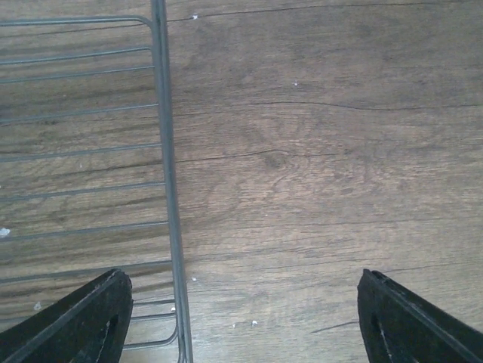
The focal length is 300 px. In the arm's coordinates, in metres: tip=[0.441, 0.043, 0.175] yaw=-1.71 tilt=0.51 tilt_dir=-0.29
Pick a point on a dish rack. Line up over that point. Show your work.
Dish rack: pixel (81, 131)
Spot straight below the gripper: (228, 233)
Offset right in the image ~ -0.124 m
Offset up in the image ~ 0.085 m
Image right, in the arm's axes = (cos(yaw), sin(yaw)) = (cos(-1.71), sin(-1.71)) = (-0.139, -0.990)
Image up, in the arm's axes = (-sin(yaw), cos(yaw)) = (0.990, -0.139)
Move = offset right * image right + offset up * image up = -0.124 * (-0.139, -0.990) + 0.085 * (0.990, -0.139) = (0.101, 0.111) m
Goal = tip + move = (0.441, 0.043) + (0.101, 0.111) = (0.542, 0.154) m
Length of the move = sqrt(0.101**2 + 0.111**2) = 0.150 m
Already lined up (within 0.02 m)? 0.150 >= 0.02, so no
